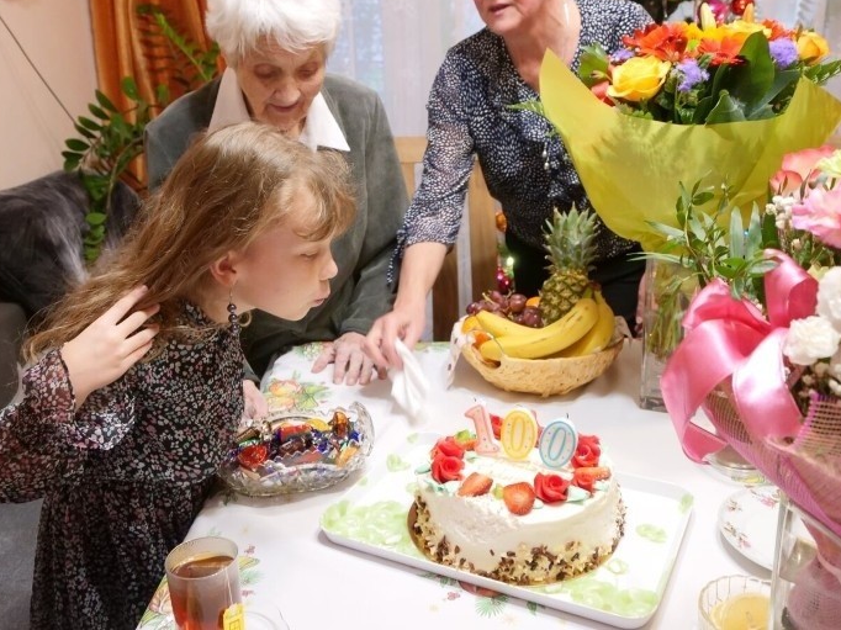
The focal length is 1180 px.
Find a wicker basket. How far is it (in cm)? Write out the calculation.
Pixel: (544, 370)
Edge pixels: (474, 369), (611, 365)
Size in the image = sqrt((611 - 474)^2 + (369 - 365)^2) = 137 px
True size: about 20.0 cm
Depth = focal length * true size / size in the image = 1180 * 20.0 / 137 = 172.3 cm
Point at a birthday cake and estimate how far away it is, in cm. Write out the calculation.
Pixel: (517, 501)
Edge pixels: (416, 496), (623, 508)
Size in the image = sqrt((623 - 416)^2 + (508 - 496)^2) = 207 px
True size: about 24.0 cm
Depth = focal length * true size / size in the image = 1180 * 24.0 / 207 = 136.8 cm
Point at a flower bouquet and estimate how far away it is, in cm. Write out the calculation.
Pixel: (688, 126)
Edge pixels: (592, 204), (814, 33)
Size in the image = sqrt((814 - 592)^2 + (204 - 33)^2) = 280 px
True size: about 36.5 cm
Depth = focal length * true size / size in the image = 1180 * 36.5 / 280 = 153.8 cm
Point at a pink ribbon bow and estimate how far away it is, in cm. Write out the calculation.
Pixel: (739, 358)
Edge pixels: (689, 456), (788, 257)
Size in the image = sqrt((788 - 689)^2 + (456 - 257)^2) = 222 px
True size: about 20.8 cm
Depth = focal length * true size / size in the image = 1180 * 20.8 / 222 = 110.6 cm
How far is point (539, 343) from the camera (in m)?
1.73
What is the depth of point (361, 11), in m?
3.22
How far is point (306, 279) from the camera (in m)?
1.56
